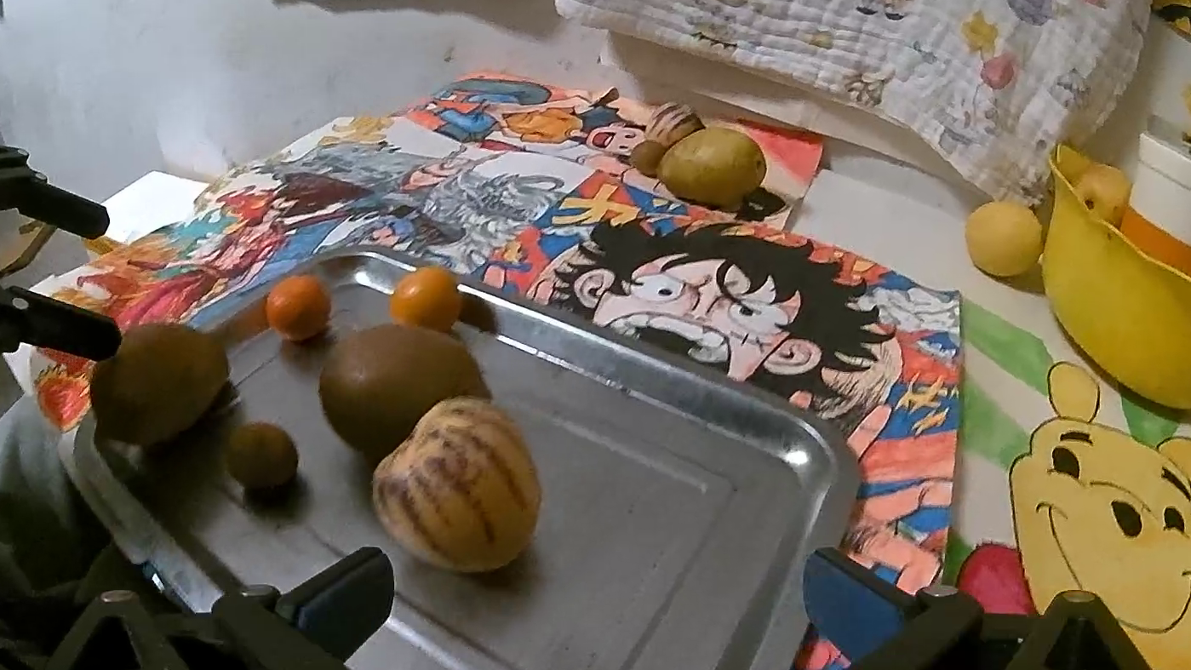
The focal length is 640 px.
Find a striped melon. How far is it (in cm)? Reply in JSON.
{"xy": [455, 495], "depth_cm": 17.9}
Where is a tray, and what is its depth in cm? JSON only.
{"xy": [655, 603], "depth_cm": 20.6}
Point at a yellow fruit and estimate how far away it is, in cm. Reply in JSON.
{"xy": [1004, 237], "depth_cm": 36.7}
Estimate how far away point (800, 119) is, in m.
0.47
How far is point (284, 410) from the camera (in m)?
0.26
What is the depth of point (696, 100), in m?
0.52
